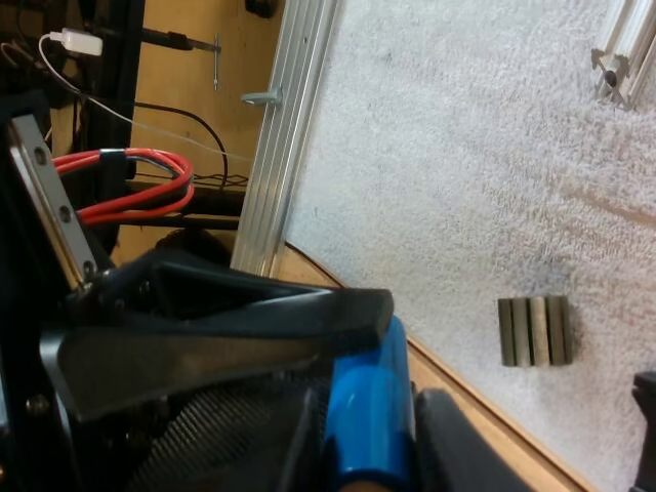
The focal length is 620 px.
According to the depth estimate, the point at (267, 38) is 1991 millimeters from the camera.
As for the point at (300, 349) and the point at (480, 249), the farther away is the point at (480, 249).
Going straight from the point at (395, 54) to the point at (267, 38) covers 1584 millimeters.
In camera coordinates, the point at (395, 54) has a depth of 521 millimeters.
